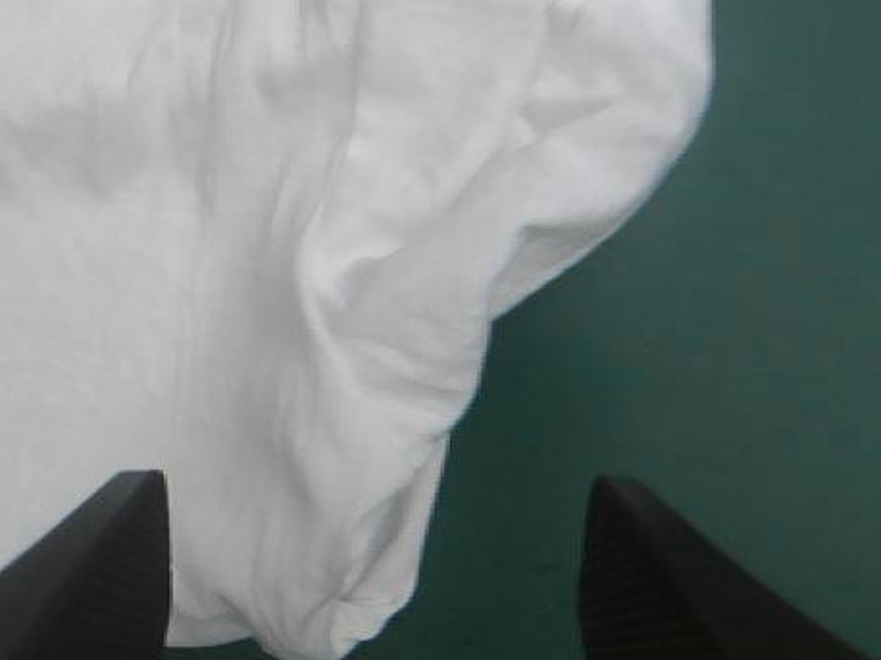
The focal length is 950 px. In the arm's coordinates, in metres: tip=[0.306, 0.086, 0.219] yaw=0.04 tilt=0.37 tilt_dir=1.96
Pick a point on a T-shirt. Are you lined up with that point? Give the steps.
T-shirt: pixel (406, 339)
Spot straight below the gripper: (431, 406)
Error right in the image ≈ -0.007 m
Error up in the image ≈ 0.017 m
Image right, in the arm's axes = (cos(yaw), sin(yaw)) = (cos(0.04), sin(0.04)) = (0.999, 0.040)
Image up, in the arm's axes = (-sin(yaw), cos(yaw)) = (-0.040, 0.999)
Move = error right × image right + error up × image up = -0.007 × (0.999, 0.040) + 0.017 × (-0.040, 0.999) = (-0.008, 0.017) m
Goal = tip + move = (0.306, 0.086) + (-0.008, 0.017) = (0.298, 0.103) m
Length of the move = √((-0.008)² + 0.017²) = 0.019 m
Lined up (within 0.02 m)? 0.019 < 0.02, so yes
